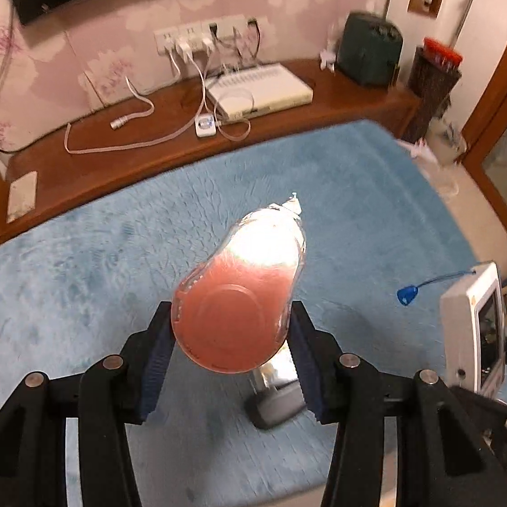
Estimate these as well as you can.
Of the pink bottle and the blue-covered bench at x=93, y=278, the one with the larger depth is the blue-covered bench.
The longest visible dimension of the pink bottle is 7 cm.
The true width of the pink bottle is 4 cm.
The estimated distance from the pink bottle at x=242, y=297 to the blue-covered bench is 24 cm.
